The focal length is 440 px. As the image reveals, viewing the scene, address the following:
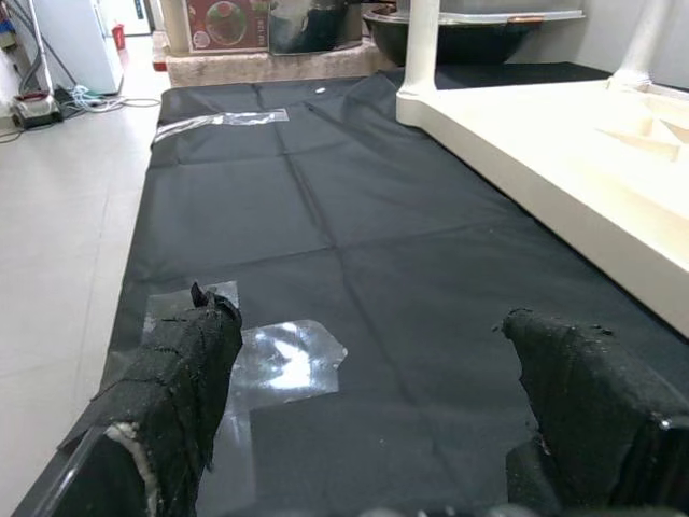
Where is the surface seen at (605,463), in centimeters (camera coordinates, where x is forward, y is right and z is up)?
(6.9, 4.1, -3.3)

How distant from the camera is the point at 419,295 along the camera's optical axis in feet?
0.831

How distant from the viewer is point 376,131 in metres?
0.502

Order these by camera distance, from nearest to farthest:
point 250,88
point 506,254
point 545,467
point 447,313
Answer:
point 545,467 → point 447,313 → point 506,254 → point 250,88

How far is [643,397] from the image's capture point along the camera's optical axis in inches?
2.49

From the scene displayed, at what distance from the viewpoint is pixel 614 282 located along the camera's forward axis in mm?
273

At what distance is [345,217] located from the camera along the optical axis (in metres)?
0.333

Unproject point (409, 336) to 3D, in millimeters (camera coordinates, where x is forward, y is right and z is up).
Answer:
(224, 31, -40)

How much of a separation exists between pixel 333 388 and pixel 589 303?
0.158 metres

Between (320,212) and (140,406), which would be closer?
(140,406)

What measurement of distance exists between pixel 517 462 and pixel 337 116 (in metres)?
0.507

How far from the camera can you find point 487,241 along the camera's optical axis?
0.306 m

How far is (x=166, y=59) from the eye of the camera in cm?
87.3

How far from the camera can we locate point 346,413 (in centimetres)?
18.8

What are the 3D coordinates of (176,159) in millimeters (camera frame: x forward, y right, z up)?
(423, -166, 94)

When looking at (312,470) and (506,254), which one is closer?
(312,470)

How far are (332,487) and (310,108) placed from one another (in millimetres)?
503

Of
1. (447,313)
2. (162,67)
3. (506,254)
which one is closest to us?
(447,313)

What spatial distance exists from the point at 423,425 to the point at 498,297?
0.336 ft

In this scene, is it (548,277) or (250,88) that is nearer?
(548,277)

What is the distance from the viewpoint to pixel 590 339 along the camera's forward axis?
0.077 m

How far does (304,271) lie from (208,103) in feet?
1.376

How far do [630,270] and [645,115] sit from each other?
0.293 m
